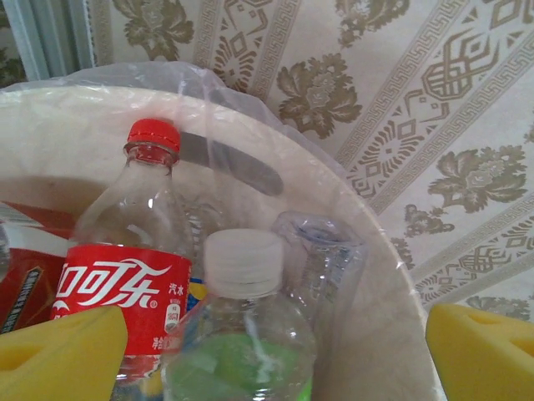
how far to the bin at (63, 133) from gripper tips in each direction
I need it in cm. 12.9 centimetres left, 2.3 centimetres up, 12.6 centimetres forward.
Does the direction the gripper faces take it within 3 centimetres of the bottle at (128, 261)? Write 1 for yes and 0 for no. 0
Is the bottle at (128, 261) still farther away than 2 centimetres along the line the tool tip is pointing? Write 1 for yes and 0 for no. 1
